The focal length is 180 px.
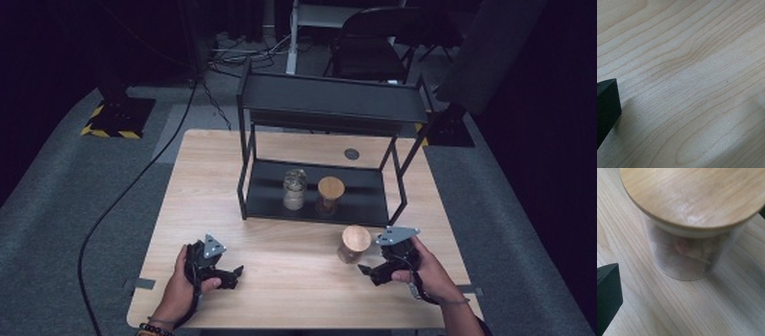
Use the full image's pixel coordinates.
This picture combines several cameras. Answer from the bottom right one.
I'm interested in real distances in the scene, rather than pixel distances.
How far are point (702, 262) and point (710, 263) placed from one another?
11 mm

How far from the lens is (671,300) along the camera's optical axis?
0.136m

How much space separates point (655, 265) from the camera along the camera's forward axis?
14.7 cm

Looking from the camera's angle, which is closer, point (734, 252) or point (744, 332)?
point (744, 332)

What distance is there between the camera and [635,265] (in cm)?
14.6

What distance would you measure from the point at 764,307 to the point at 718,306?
3.7 centimetres

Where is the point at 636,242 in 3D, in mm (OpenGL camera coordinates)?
(-38, 8, -154)

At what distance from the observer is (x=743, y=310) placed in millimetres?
135

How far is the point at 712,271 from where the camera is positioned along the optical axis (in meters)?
0.141

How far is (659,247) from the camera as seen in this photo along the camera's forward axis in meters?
0.106

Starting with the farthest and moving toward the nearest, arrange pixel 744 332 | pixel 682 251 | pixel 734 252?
1. pixel 734 252
2. pixel 744 332
3. pixel 682 251

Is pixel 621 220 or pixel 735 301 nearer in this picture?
pixel 735 301

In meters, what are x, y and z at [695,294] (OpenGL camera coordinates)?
(0.011, -0.034, -0.138)

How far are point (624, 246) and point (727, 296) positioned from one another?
9.5cm

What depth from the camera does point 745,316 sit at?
13.3 cm

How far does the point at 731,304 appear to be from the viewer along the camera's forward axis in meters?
0.136

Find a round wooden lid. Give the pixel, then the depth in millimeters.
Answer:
(695, 219), 65 millimeters

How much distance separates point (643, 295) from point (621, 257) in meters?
0.037
